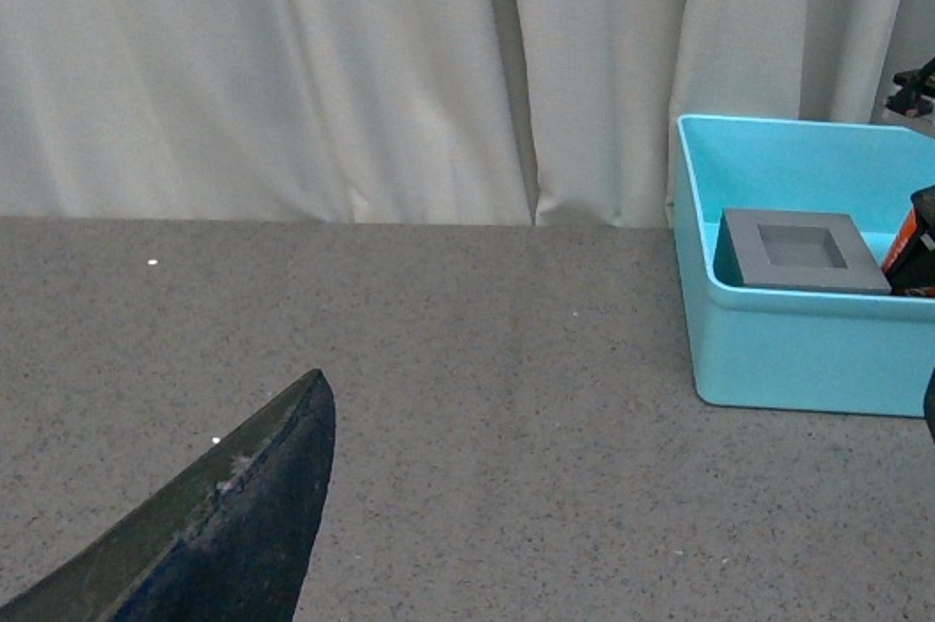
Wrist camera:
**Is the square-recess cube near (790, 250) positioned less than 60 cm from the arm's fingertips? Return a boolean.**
true

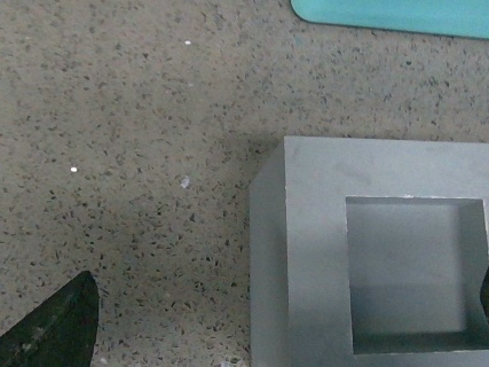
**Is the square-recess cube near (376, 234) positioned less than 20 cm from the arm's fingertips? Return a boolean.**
true

